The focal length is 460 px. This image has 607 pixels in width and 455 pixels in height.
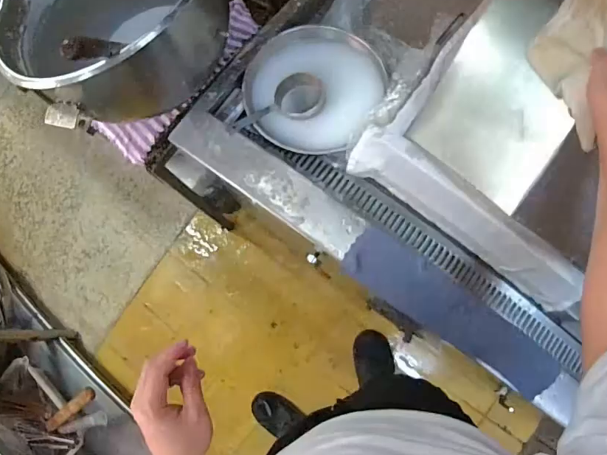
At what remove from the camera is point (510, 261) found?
658mm

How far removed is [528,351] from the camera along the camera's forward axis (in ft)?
2.16

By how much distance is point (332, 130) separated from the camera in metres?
0.74

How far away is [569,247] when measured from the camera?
551mm

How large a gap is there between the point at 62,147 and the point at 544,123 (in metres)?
1.68

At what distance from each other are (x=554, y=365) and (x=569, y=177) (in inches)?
13.29

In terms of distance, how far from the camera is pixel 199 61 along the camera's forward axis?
677 millimetres

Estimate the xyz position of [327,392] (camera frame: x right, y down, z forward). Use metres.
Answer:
(0.076, 0.522, 1.377)

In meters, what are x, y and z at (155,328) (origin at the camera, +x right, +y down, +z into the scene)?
(-0.514, 0.345, 1.492)

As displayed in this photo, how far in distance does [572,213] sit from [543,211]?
4.5 cm

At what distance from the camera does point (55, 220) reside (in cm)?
160.7

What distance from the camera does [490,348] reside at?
0.66 m

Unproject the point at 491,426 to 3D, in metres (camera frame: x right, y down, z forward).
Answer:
(0.623, 0.652, 1.309)

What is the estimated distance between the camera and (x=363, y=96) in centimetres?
73.2

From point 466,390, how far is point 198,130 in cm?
119.8

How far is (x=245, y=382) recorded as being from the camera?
1.43 m
